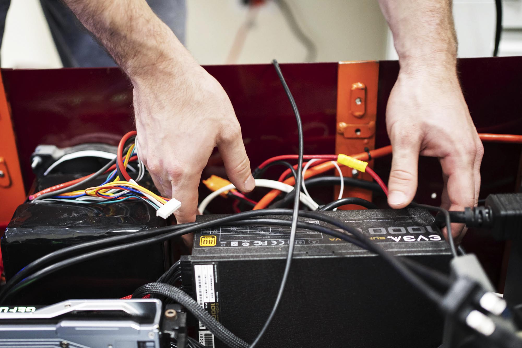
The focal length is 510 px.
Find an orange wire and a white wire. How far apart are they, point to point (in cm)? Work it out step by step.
Orange wire: at (320, 171), depth ≈ 45.8 cm
White wire: at (260, 184), depth ≈ 44.9 cm
Difference in the image plane ≈ 5.5 cm
Depth difference = 45.8 − 44.9 = 0.9 cm
Distance = √(difference in the image plane² + depth difference²) = √(5.5² + 0.9²) = 5.6 cm
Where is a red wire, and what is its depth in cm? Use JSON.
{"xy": [72, 182], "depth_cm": 42.4}
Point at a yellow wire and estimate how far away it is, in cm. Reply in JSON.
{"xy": [116, 182], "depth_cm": 39.0}
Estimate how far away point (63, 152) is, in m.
0.469
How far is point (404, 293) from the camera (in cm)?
33.4
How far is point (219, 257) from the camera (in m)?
0.328
